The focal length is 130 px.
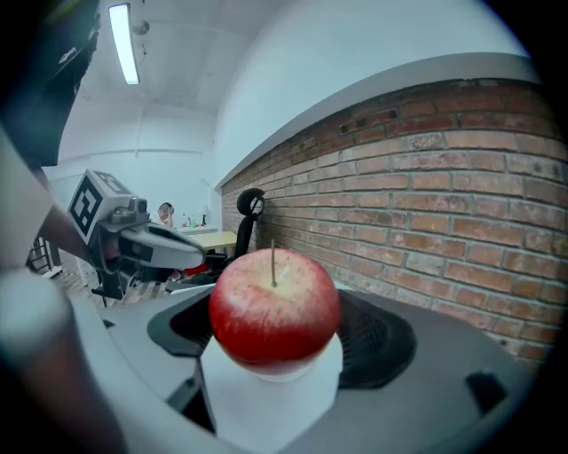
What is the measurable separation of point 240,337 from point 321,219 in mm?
566

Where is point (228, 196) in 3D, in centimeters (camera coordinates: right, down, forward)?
(-76.7, -42.2, 182.8)

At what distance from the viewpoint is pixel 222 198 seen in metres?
2.156

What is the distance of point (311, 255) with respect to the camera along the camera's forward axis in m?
0.634

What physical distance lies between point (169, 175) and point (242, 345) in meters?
2.637

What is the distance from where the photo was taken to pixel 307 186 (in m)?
0.636

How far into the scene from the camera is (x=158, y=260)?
4.52 inches

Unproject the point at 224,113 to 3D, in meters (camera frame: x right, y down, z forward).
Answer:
(-0.848, -1.652, 1.532)

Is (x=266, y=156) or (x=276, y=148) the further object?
(x=266, y=156)

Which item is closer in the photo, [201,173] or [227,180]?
[227,180]

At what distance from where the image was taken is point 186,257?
12.8 cm

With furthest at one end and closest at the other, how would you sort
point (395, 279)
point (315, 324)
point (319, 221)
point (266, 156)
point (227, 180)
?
point (227, 180), point (266, 156), point (319, 221), point (395, 279), point (315, 324)

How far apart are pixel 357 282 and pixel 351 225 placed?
21.7 centimetres

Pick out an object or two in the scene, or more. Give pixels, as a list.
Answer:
- red apple (275, 305)

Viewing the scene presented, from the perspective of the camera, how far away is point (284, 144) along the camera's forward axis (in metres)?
0.749

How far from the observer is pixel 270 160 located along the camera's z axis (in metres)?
0.891

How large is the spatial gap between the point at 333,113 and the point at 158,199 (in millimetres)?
2511

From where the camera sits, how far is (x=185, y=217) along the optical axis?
181.6 centimetres
